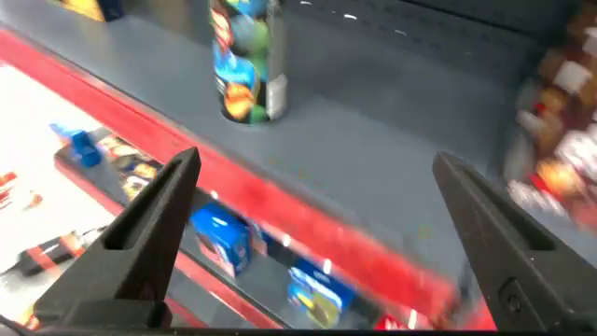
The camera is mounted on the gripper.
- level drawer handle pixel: level drawer handle not found
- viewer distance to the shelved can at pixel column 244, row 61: 24 centimeters
